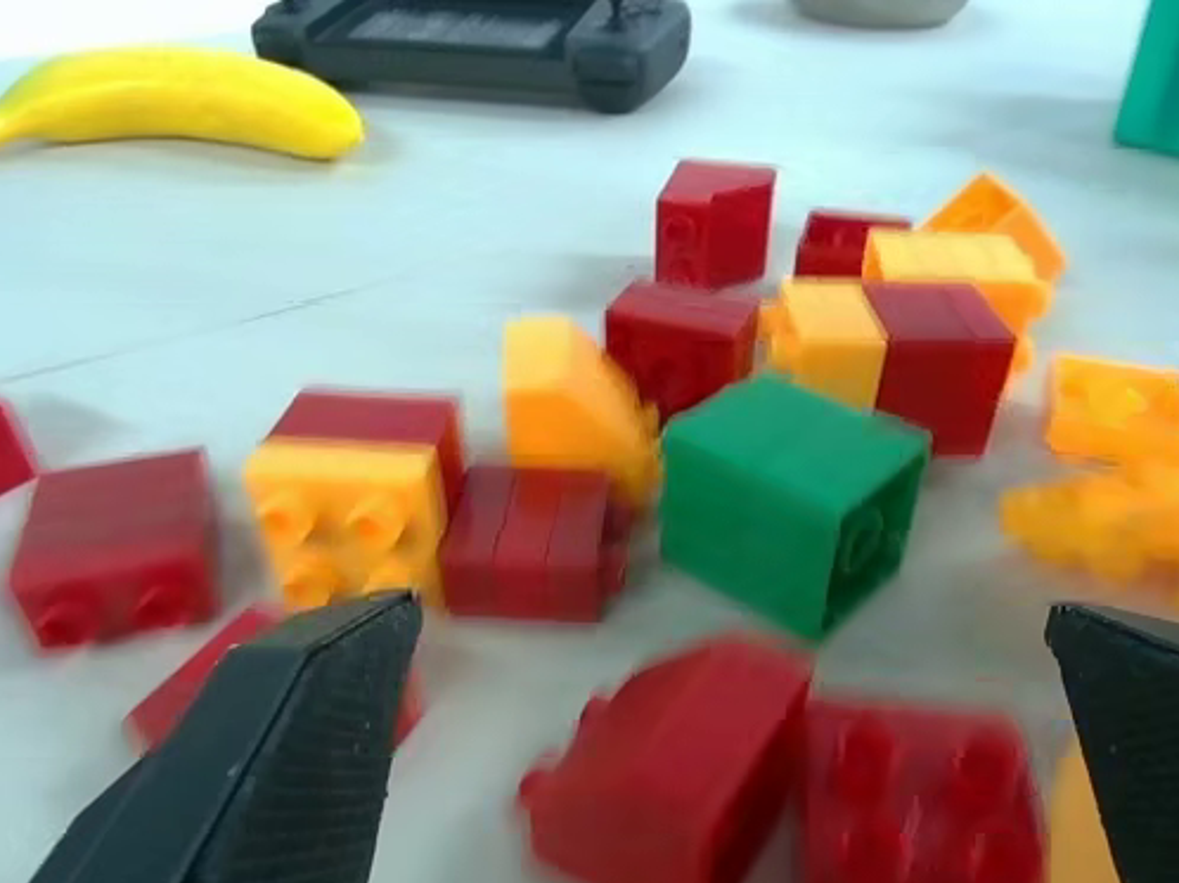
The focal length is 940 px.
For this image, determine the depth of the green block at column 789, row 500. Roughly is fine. around 17 cm
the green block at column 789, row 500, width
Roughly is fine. around 5 cm
